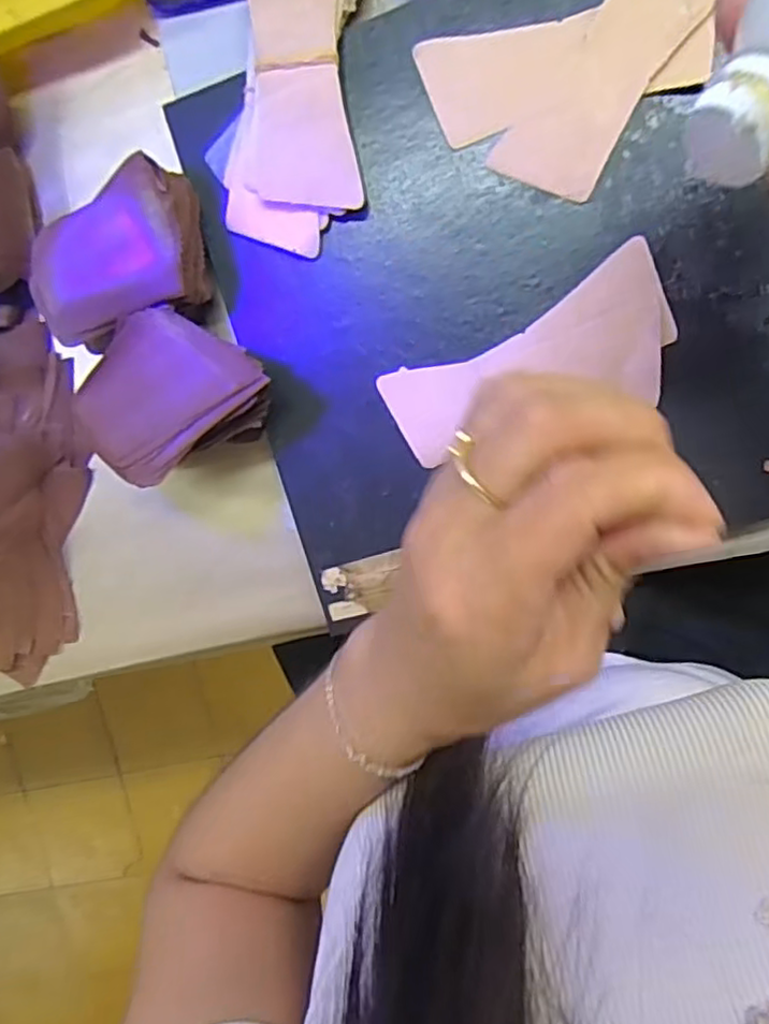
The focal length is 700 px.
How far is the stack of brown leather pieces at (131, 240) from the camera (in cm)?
36.0
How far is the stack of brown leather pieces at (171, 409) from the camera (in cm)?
37.2
